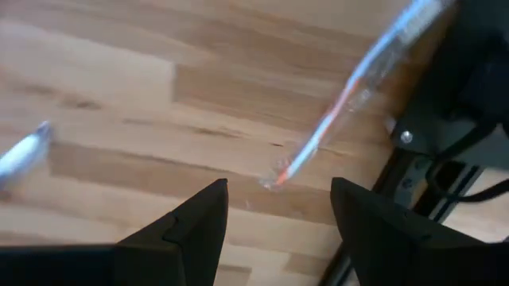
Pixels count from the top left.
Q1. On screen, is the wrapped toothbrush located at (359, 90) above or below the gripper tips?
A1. The wrapped toothbrush located at (359, 90) appears above the gripper tips in the picture.

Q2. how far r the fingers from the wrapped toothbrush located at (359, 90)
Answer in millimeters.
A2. I'd put it at 139 millimeters.

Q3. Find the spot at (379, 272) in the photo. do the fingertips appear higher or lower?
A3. The fingertips are higher in the photo.

